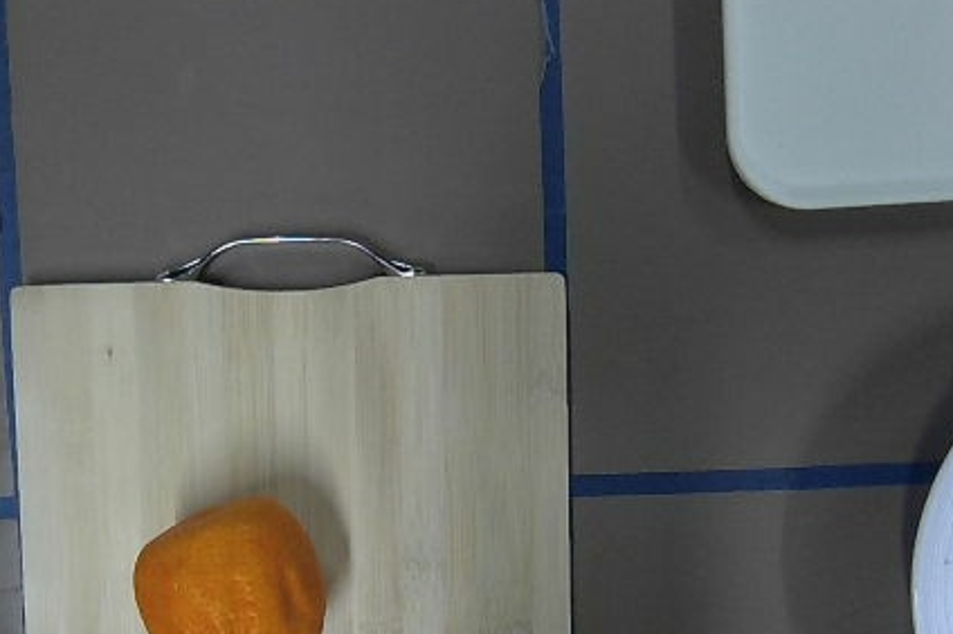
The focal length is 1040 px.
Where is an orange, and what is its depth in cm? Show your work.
Position in the image: (230, 592)
Edge pixels: (148, 633), (318, 555)
Apparent size = √((318 - 148)² + (633 - 555)²) = 187 px
Real size ≈ 7.2 cm
Distance = focal length · real size / apparent size = 1040 · 7.2 / 187 = 40.0 cm
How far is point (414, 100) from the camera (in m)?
0.445
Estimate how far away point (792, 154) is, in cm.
44.0
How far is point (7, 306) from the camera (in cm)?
45.5
